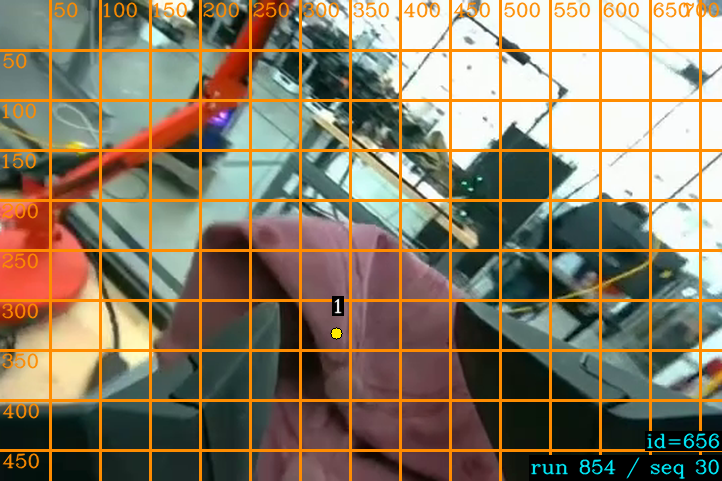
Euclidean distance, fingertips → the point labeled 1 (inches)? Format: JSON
{"estimate_in": 2.9}
